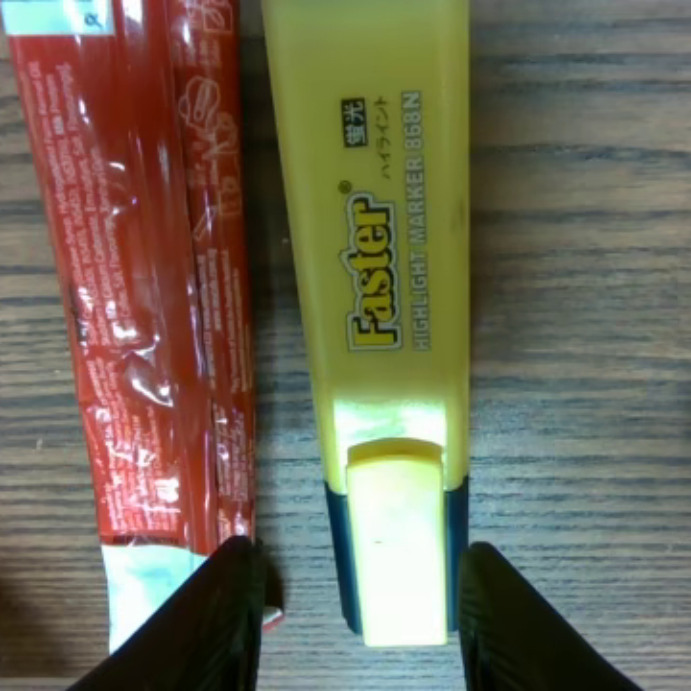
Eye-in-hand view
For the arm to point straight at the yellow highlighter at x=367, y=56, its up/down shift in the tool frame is 7.1cm up.
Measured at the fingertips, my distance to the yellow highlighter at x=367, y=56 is 7.2cm.
